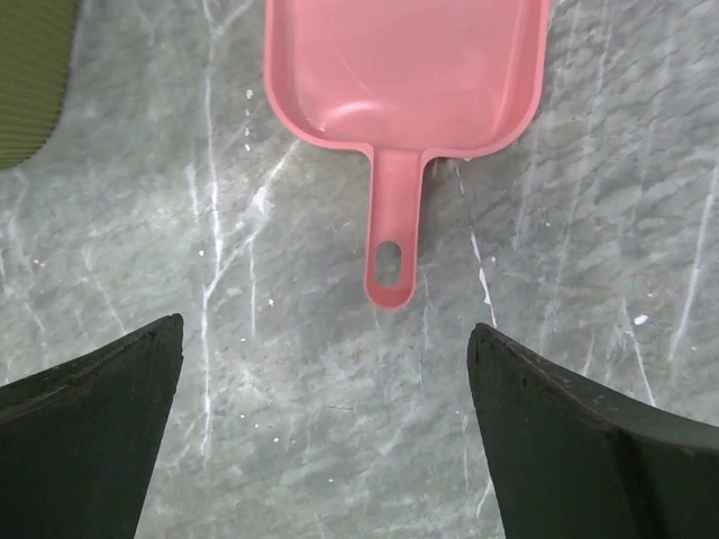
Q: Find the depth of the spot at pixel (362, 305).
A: 0.291 m
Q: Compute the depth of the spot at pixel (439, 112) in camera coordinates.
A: 0.270 m
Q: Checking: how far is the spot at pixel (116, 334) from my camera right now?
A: 0.293 m
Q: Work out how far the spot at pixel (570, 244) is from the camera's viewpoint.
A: 0.285 m
